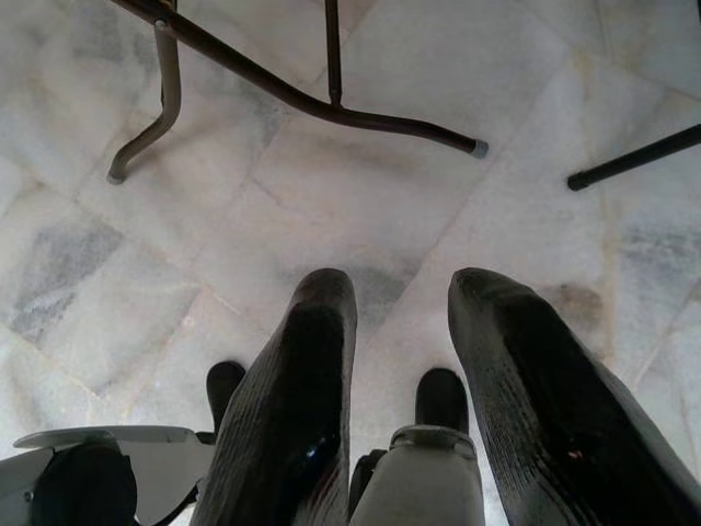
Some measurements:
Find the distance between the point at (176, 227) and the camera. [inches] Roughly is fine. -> Approx. 29 inches
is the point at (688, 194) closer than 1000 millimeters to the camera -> Yes
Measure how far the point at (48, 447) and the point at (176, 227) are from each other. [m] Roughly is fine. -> Approx. 0.47 meters
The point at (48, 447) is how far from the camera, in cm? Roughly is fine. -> Approx. 32 centimeters
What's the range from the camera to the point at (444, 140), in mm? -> Approx. 629 millimeters
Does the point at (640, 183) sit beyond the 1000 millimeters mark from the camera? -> No
